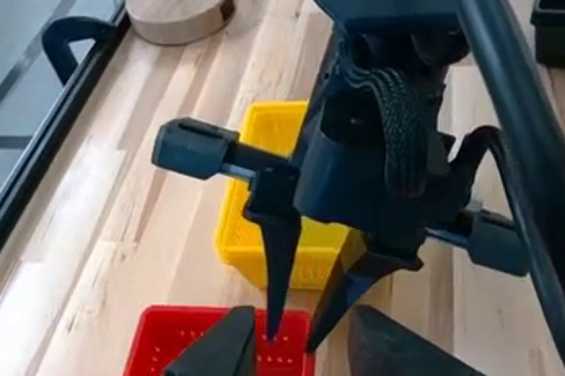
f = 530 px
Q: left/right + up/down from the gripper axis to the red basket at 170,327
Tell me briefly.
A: It's 0.07 m to the left and 0.12 m down.
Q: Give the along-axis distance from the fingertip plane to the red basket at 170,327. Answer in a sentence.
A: In the pointing direction, the distance still to close between the jaws and the red basket at 170,327 is 0.22 m.
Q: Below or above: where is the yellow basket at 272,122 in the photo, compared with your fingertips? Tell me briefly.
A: The yellow basket at 272,122 appears above the fingertips in the photo.
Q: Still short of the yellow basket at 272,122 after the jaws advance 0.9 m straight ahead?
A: nope
